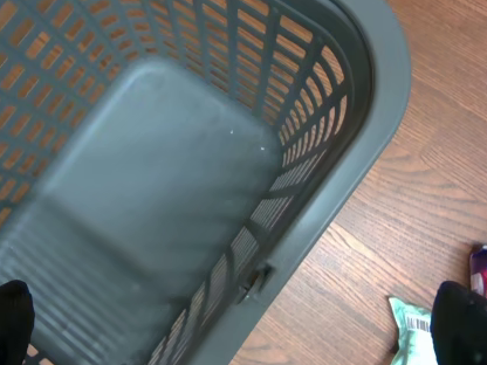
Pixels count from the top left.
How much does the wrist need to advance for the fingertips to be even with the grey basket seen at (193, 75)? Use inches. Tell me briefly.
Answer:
15.8 in forward.
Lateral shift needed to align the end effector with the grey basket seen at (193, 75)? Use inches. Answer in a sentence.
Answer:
It's 1.5 in left.
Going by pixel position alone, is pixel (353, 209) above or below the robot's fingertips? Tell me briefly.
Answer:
In the camera image, pixel (353, 209) is above the robot's fingertips.
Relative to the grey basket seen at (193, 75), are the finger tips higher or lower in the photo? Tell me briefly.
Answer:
The finger tips are lower in the photo.
